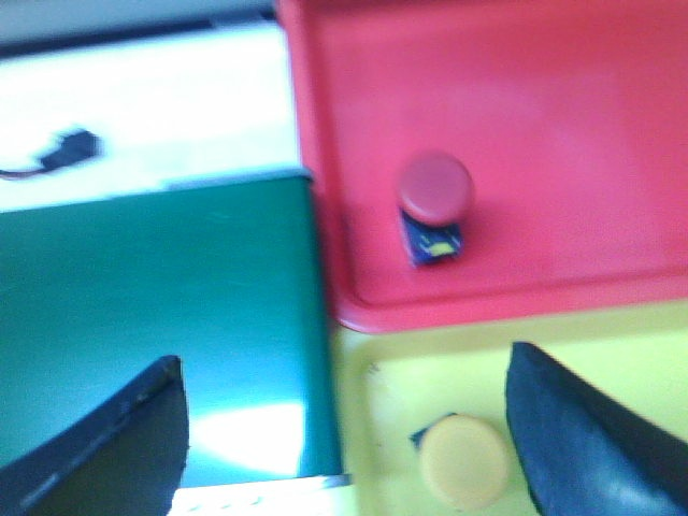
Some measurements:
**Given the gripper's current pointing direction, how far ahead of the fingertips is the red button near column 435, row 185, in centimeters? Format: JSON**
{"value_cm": 16.2}

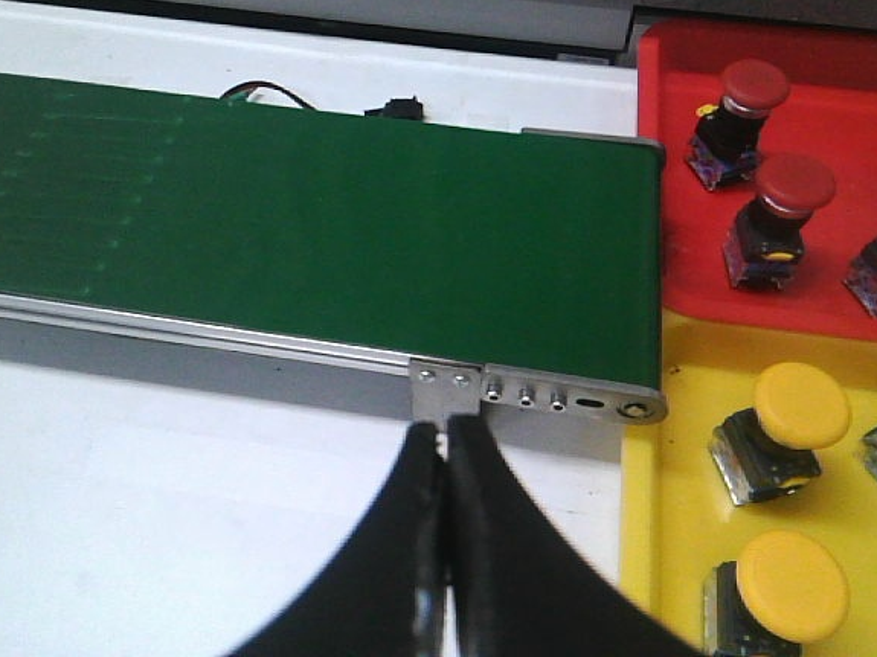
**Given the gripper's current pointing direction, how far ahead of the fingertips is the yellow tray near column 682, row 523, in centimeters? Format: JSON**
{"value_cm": 19.2}

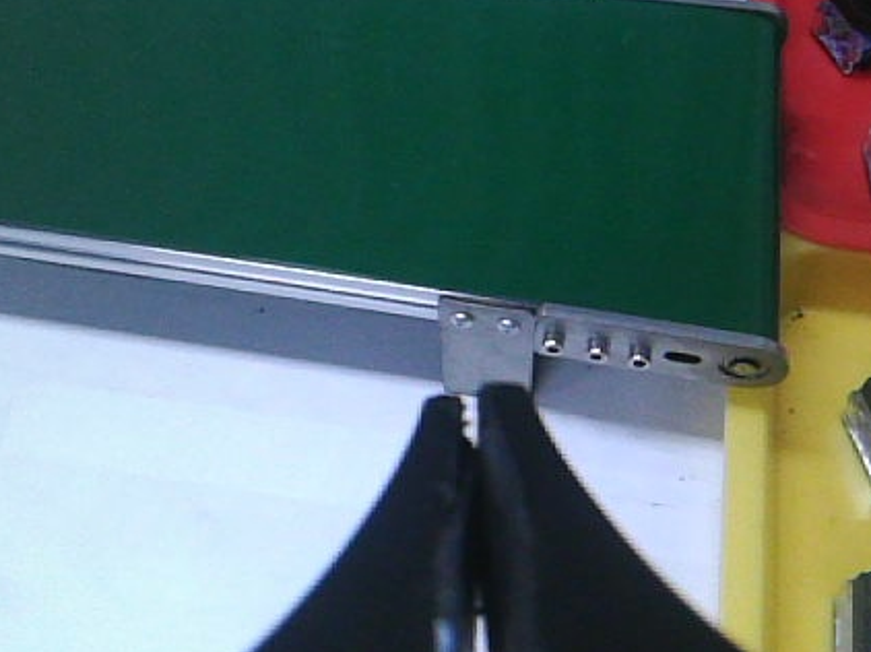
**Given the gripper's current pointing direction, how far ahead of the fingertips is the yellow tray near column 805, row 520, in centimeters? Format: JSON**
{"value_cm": 19.4}

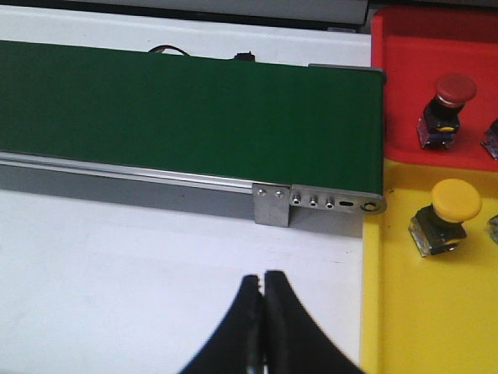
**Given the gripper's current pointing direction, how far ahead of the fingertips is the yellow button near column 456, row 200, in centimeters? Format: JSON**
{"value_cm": 20.5}

